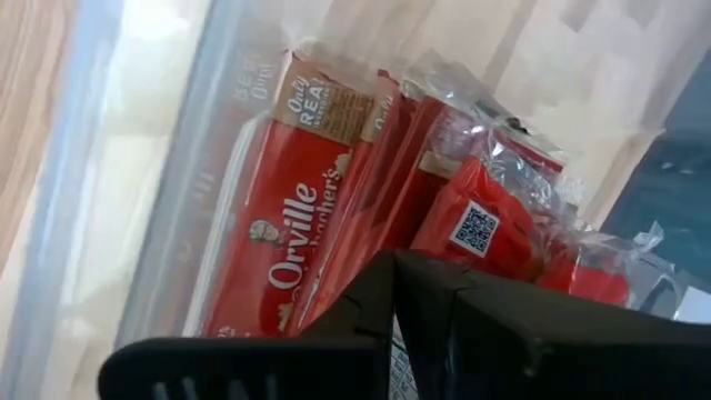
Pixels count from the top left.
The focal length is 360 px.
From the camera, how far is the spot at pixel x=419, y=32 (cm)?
Close to 21.0 cm.
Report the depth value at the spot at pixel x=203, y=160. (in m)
That's 0.188 m.
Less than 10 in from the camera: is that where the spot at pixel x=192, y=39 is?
yes
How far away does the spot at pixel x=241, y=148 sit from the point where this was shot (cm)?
19.2 cm from the camera.
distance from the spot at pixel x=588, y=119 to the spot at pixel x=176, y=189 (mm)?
About 281 mm, straight-line.
